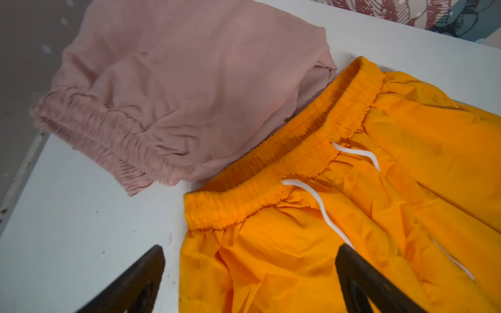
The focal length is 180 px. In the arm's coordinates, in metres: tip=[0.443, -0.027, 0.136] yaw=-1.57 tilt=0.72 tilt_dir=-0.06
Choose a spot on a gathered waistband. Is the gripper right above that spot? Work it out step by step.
Gathered waistband: at (296, 153)
Going straight down, the gripper lands at: (243, 228)
Gap right in the image: about 0.061 m
Gap up in the image: about 0.076 m
Image right, in the arm's axes = (cos(yaw), sin(yaw)) = (cos(-1.57), sin(-1.57)) = (0.001, -1.000)
Image up, in the arm's axes = (-sin(yaw), cos(yaw)) = (1.000, 0.001)
Move = gap right * image right + gap up * image up = 0.061 * (0.001, -1.000) + 0.076 * (1.000, 0.001) = (0.076, -0.061) m
New position = tip + move = (0.443, -0.027) + (0.076, -0.061) = (0.519, -0.088) m
Length of the move = sqrt(0.076^2 + (-0.061)^2) = 0.097 m
Lined up (within 0.02 m)? 0.097 >= 0.02, so no
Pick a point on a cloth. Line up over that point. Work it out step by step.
Cloth: at (261, 245)
Going straight down, the gripper lands at: (243, 228)
Gap right in the image: about 0.020 m
Gap up in the image: about -0.015 m
Image right, in the arm's axes = (cos(yaw), sin(yaw)) = (cos(-1.57), sin(-1.57)) = (0.001, -1.000)
Image up, in the arm's axes = (-sin(yaw), cos(yaw)) = (1.000, 0.001)
Move = gap right * image right + gap up * image up = 0.020 * (0.001, -1.000) + (-0.015) * (1.000, 0.001) = (-0.015, -0.020) m
New position = tip + move = (0.443, -0.027) + (-0.015, -0.020) = (0.428, -0.047) m
Length of the move = sqrt((-0.015)^2 + (-0.020)^2) = 0.025 m
Lined up to begin with (within 0.02 m)? 0.025 >= 0.02, so no
